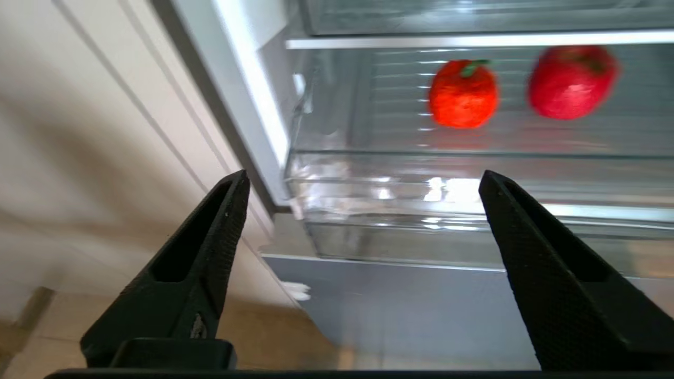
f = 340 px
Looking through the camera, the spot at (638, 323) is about 6.4 cm away.
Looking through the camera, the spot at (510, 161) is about 35.8 cm away.
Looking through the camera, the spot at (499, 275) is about 37.2 cm away.
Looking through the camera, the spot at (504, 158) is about 35.8 cm away.
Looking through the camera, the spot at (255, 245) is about 58.5 cm away.
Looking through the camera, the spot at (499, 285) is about 40.0 cm away.
